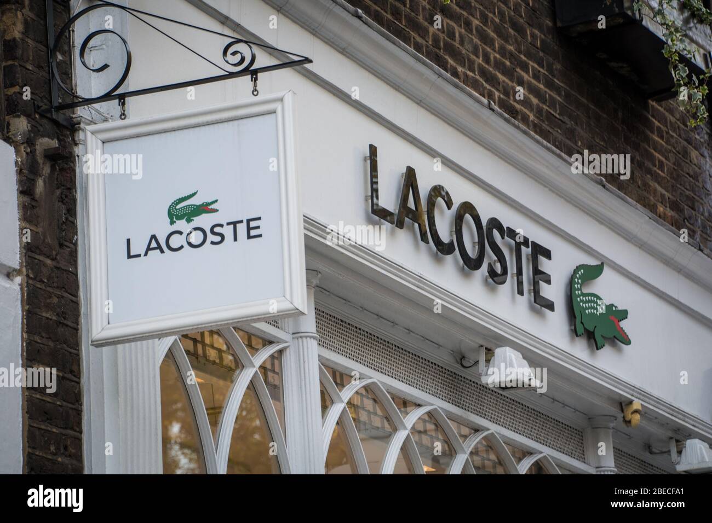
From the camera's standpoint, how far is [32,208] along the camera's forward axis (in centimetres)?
584

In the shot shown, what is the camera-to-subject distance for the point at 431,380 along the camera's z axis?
900 centimetres

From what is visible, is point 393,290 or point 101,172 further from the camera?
point 393,290

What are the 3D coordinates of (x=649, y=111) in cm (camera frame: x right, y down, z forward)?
(271, -139, 1188)

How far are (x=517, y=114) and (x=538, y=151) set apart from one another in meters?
0.39

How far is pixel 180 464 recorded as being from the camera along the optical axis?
662 centimetres

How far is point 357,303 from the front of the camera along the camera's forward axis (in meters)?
8.30

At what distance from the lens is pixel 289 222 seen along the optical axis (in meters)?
5.38

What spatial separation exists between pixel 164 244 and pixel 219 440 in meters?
1.74

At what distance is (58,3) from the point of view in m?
6.28

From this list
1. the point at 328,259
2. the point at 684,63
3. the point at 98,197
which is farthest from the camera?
the point at 684,63

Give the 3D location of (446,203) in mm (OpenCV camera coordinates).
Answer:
(612, -390, 8695)

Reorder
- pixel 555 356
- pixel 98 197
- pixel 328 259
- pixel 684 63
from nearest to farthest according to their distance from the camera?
1. pixel 98 197
2. pixel 328 259
3. pixel 555 356
4. pixel 684 63

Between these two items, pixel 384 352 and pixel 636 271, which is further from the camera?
pixel 636 271

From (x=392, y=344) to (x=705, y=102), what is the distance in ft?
18.6

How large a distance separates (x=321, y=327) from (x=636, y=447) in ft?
14.7

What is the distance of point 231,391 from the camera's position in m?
7.11

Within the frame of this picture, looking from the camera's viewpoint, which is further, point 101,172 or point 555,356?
point 555,356

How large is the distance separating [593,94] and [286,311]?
6508 millimetres

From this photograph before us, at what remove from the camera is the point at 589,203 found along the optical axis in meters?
10.3

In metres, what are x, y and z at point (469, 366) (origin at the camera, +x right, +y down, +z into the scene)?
(0.82, 0.76, 9.29)

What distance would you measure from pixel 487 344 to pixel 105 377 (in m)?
3.87
